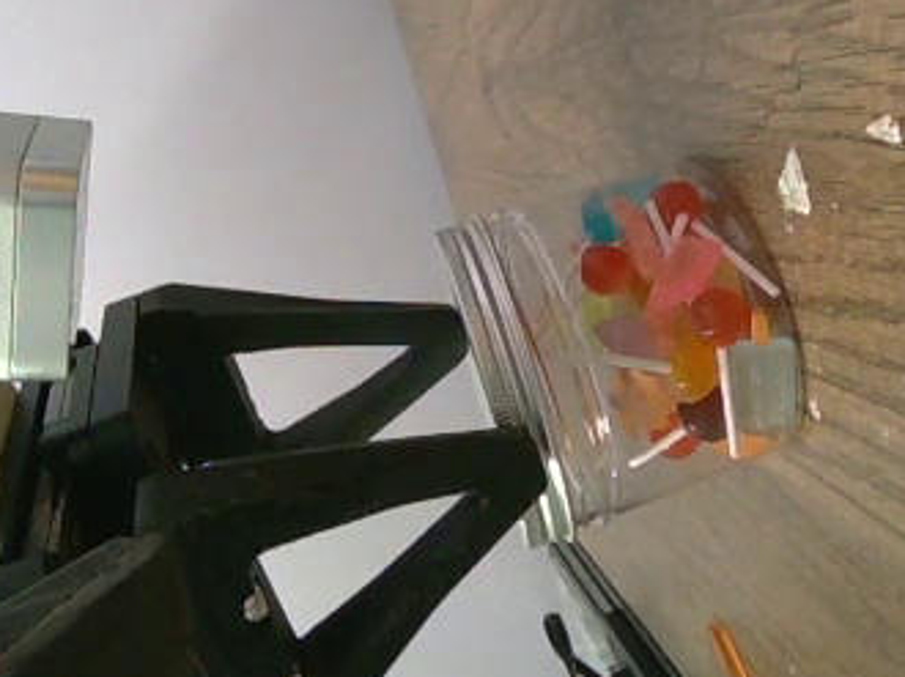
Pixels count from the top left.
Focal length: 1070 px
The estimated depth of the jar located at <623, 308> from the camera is 24.9cm.
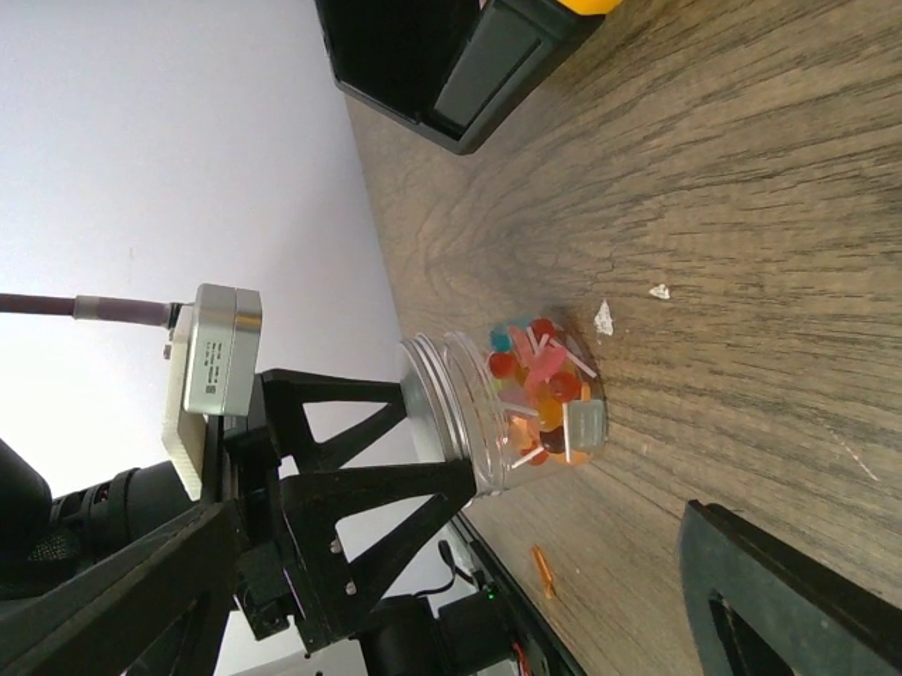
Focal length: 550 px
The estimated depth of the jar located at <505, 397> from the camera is 24.9cm.
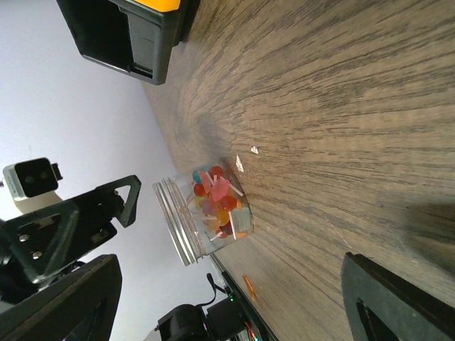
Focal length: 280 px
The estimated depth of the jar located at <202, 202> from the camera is 23.9cm.
